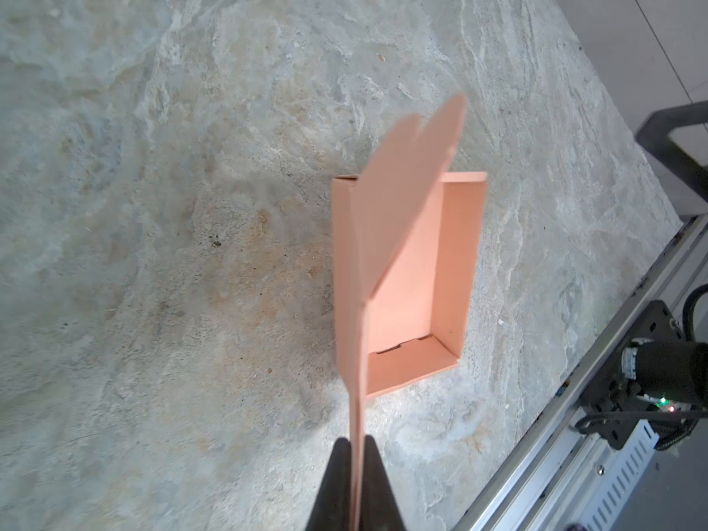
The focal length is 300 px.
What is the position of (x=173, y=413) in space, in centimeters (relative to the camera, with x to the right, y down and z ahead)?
(-13.6, 10.4, 21.8)

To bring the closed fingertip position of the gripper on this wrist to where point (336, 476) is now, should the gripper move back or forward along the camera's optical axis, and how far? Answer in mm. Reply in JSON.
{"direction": "back", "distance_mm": 19}

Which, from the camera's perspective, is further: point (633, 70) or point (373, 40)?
point (633, 70)

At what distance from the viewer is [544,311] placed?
35.0cm

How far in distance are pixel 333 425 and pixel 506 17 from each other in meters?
0.530

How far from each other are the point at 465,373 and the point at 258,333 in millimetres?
209

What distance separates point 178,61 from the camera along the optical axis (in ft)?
0.893

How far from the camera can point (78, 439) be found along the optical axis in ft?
0.651

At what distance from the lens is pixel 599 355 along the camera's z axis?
35.8cm

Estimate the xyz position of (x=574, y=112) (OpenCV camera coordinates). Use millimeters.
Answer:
(314, -203, 435)

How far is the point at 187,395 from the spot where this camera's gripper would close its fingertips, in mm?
187

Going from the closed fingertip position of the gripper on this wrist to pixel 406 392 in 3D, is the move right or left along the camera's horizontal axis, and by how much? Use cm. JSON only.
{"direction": "right", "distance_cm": 5.0}

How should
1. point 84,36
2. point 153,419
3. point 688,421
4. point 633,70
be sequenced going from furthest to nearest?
point 633,70 → point 688,421 → point 84,36 → point 153,419

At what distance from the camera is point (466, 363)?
0.995 feet

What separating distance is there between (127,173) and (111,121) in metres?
0.043

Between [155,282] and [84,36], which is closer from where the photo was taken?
[155,282]

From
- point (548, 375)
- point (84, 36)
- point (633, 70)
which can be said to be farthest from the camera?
point (633, 70)

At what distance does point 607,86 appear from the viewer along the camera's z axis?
513mm

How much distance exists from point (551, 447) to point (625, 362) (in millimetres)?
142

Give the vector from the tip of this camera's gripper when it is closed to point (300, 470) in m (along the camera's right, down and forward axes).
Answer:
(-0.043, 0.102, 0.145)

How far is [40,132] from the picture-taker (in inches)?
9.03

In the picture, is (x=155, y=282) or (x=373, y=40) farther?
(x=373, y=40)

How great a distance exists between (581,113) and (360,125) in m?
0.349

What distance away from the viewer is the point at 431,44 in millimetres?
373

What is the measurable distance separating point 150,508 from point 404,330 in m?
0.230

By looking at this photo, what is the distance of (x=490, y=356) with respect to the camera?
1.031 ft

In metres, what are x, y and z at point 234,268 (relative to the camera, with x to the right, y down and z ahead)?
(-0.101, 0.004, 0.252)
